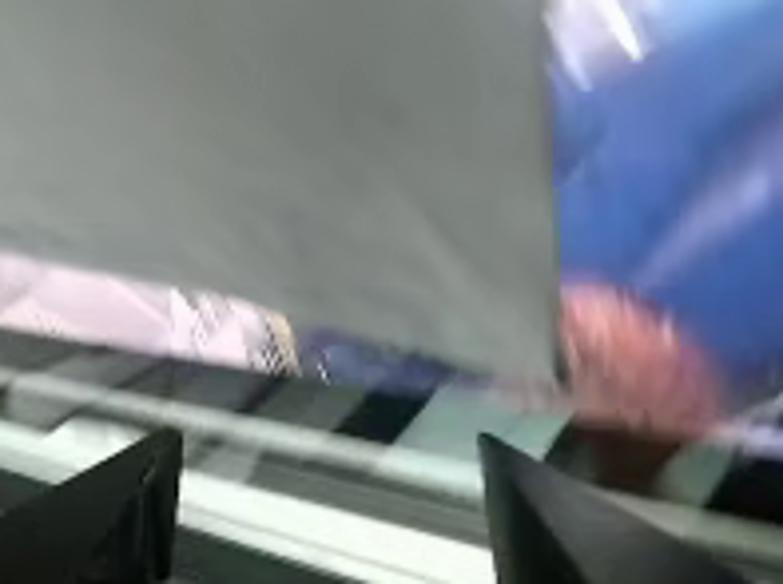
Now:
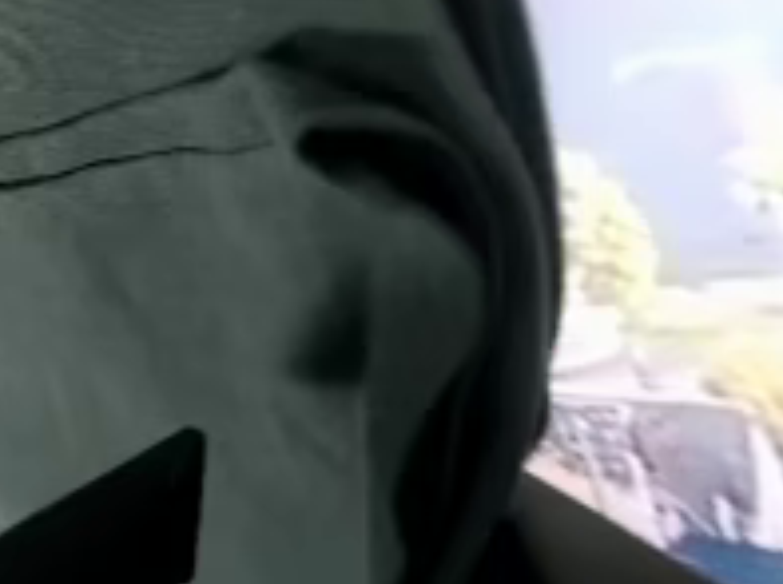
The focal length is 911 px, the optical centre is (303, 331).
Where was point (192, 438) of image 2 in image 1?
on the gripper
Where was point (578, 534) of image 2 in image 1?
on the gripper
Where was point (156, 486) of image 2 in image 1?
on the gripper
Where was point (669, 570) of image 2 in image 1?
on the gripper
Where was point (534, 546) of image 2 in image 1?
on the gripper
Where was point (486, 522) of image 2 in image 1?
on the gripper
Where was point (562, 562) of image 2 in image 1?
on the gripper
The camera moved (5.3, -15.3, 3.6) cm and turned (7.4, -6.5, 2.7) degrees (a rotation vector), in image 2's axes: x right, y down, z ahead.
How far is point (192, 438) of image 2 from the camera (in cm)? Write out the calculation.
In image 1: it moves with the camera, so can't triangulate
Depth by eye ≈ 16.0 cm
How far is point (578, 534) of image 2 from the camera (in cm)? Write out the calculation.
In image 1: it moves with the camera, so can't triangulate
Depth by eye ≈ 12.2 cm
